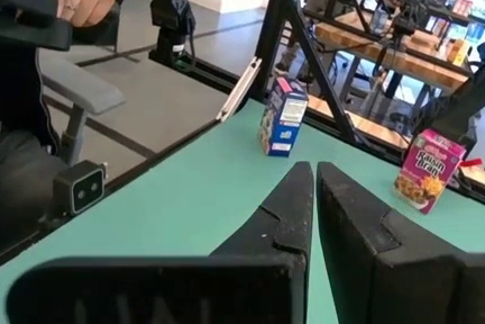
[request] The pink cereal box @ [435, 156], length end to end, in cm?
[reply] 12.3 cm
[request] For my lab report, what is the width of the pink cereal box @ [435, 156], in cm?
[reply] 7.1 cm
[request] How far does the blue cereal box @ [286, 105] lie from the point of view of this shot, in cm?
[reply] 59.3 cm
